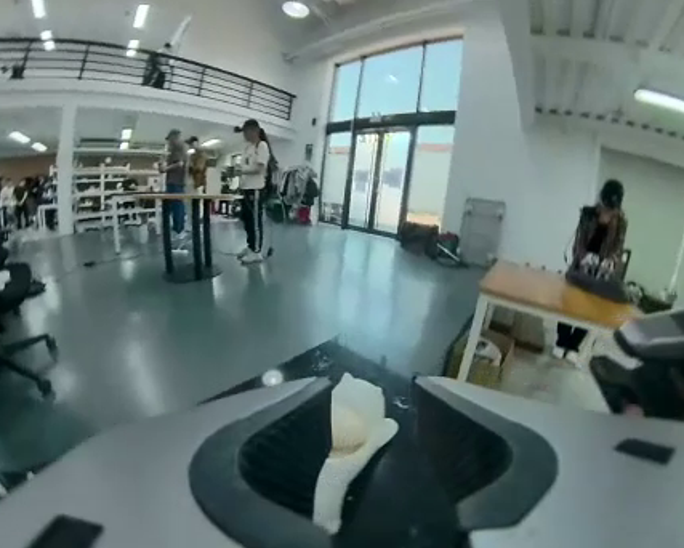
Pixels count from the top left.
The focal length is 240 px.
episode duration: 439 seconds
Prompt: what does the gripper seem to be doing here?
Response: it seems to be picking up or holding a soft-looking white item between its jaws.

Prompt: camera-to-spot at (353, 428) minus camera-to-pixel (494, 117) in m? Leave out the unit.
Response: -2.75

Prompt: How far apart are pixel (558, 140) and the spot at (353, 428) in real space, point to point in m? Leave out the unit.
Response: 4.35

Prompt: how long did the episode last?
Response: 439 seconds

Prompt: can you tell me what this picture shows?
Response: a gripper with a whitish item between its jaws in a big bright workshop, with people standing at tables, a balcony overhead and tall glass doors at the back.

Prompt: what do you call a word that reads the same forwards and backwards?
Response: a palindrome

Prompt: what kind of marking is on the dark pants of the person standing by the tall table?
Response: there's a light stripe running down the side of the leg.

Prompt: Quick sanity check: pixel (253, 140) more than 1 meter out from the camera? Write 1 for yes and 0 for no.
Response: 1

